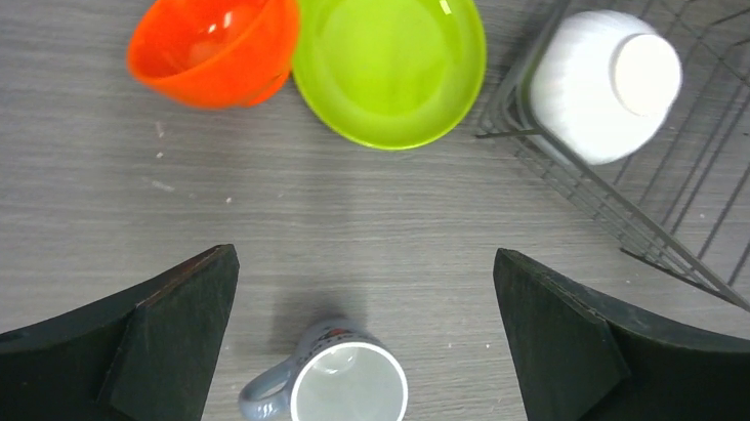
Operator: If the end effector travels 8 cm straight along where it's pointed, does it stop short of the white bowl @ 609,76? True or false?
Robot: true
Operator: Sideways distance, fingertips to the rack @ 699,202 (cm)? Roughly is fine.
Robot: 32 cm right.
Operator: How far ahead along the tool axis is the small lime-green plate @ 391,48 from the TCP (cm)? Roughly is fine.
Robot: Around 23 cm to go.
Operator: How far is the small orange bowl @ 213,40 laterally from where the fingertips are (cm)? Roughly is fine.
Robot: My estimate is 10 cm left.
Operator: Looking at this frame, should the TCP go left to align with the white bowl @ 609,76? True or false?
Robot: false
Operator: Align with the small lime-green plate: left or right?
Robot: Hmm, right.
